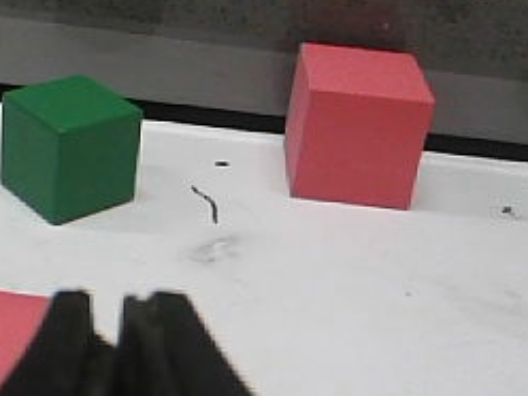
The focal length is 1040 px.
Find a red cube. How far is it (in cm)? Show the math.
Pixel: (358, 118)
Endpoints: (349, 200), (367, 50)
Size in the image = √((367 - 349)² + (200 - 50)²) = 151 px
True size ≈ 7.8 cm
Depth = focal length × true size / size in the image = 1040 × 7.8 / 151 = 53.7 cm
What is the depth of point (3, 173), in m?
0.50
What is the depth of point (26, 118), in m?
0.47
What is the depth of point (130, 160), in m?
0.49
